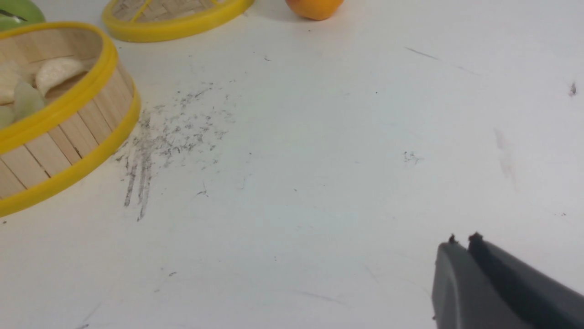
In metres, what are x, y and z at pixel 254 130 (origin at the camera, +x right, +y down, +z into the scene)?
(-0.035, -0.037, 0.367)

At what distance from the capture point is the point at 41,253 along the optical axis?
29.5 cm

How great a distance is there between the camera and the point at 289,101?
15.42 inches

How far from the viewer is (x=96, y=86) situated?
351mm

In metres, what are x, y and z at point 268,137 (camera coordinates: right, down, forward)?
(-0.022, -0.029, 0.356)

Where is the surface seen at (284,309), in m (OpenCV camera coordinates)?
(-0.006, 0.080, 0.243)

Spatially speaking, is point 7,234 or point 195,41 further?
point 195,41

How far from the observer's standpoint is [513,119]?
0.328 meters

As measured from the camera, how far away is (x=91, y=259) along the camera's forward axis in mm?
286

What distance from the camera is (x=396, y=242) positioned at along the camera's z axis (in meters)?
0.264

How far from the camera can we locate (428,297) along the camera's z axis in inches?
9.29

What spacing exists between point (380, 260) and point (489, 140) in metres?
0.136

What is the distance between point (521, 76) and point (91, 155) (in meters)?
0.377

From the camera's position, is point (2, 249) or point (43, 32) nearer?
point (2, 249)

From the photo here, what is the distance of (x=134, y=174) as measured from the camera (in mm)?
345

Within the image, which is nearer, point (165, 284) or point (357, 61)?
point (165, 284)

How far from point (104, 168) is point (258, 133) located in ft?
0.441

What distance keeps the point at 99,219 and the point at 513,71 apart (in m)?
0.369

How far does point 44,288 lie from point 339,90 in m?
0.284

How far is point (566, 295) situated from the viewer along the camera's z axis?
3.44 inches

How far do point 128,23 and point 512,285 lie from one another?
21.32 inches
